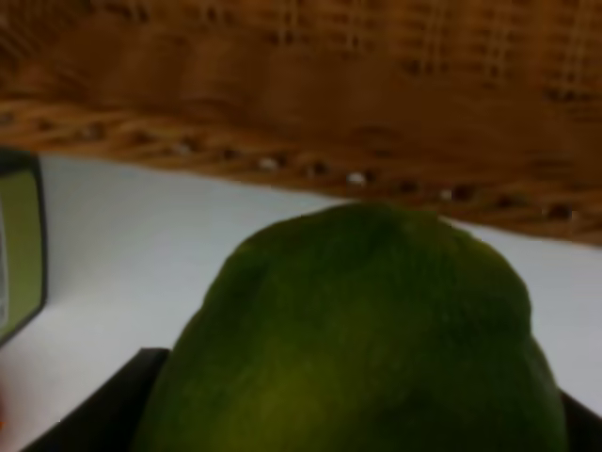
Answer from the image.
point (549, 280) or point (269, 48) in front: Point (269, 48)
point (40, 373) camera range: 25.1 cm
viewer distance to point (579, 433): 9.8 cm
Euclidean point (579, 433)–point (51, 360): 21.9 cm
depth of point (108, 67): 17.6 cm
